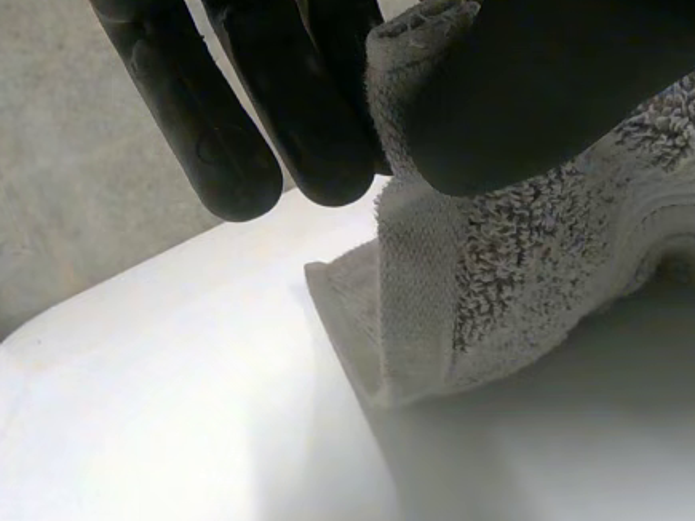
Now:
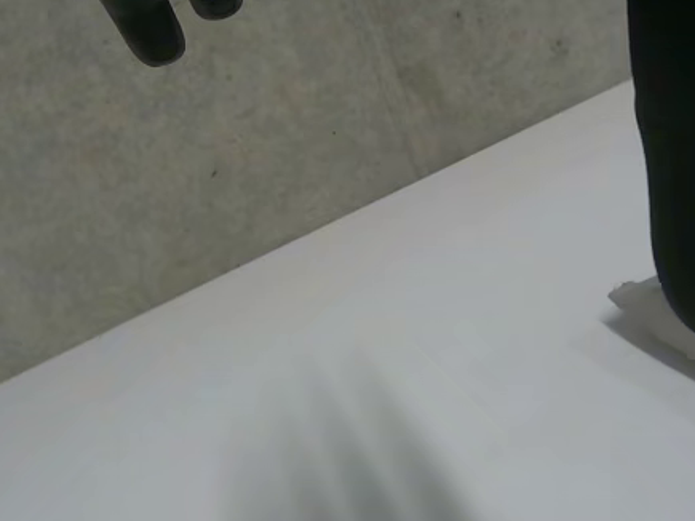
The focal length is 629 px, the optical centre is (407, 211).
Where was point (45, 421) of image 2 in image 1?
[127, 323]
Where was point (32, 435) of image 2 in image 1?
[116, 335]
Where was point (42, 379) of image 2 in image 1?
[120, 288]
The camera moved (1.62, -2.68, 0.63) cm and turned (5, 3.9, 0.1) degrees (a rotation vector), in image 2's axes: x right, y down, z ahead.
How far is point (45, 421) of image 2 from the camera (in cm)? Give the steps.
Match in image 1: (127, 323)
Lens distortion: small
Corrected for the turn = (127, 323) rotated by (-5, -3.9, -0.1) degrees = (68, 386)
Parallax in y = 386 − 421 = -35 px
Pixels from centre = 386 − 211 = 175 px
Depth = (focal length × move down − pixels from centre × move ahead) ÷ parallax = (629 × (-2.68) − 175 × 0.63) ÷ (-35) = (-1685.72 − 110.25) ÷ (-35) = -1795.97 ÷ (-35) = 51.3 cm
